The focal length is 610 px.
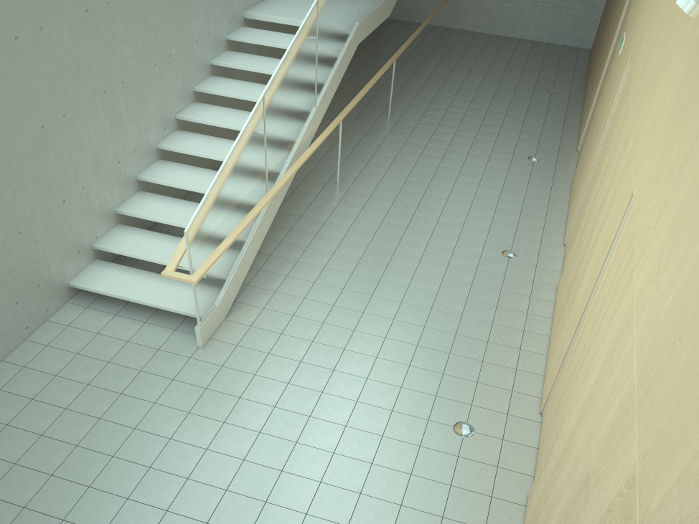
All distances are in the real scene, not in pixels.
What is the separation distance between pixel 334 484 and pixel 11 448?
2.55m

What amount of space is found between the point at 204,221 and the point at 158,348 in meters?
1.26

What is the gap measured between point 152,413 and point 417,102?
8265mm

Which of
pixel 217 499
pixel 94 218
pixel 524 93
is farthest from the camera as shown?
pixel 524 93

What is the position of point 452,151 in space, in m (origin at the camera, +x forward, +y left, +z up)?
(10.03, -1.54, 1.57)

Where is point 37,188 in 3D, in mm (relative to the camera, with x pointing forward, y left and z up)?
(5724, 2729, 613)

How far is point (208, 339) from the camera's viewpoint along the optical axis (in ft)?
19.2

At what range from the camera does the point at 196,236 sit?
5.38 metres

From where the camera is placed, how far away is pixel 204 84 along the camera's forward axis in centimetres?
824

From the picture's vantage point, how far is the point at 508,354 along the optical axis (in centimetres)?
595

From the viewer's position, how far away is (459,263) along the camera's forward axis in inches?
288

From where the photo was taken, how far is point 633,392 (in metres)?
2.55

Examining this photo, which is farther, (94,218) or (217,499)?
(94,218)

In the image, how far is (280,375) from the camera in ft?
18.0

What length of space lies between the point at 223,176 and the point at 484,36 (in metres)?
11.4

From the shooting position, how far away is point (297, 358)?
5.70 metres

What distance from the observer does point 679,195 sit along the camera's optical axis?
9.62 ft

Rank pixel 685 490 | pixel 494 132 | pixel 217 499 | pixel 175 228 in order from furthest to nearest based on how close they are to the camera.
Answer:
1. pixel 494 132
2. pixel 175 228
3. pixel 217 499
4. pixel 685 490

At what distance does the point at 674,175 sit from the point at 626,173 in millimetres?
1603

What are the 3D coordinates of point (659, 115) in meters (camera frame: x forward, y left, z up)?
(4.08, -1.86, 0.84)

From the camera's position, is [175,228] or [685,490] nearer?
[685,490]

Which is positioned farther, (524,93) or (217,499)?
(524,93)

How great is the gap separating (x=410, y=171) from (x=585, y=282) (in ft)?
15.4
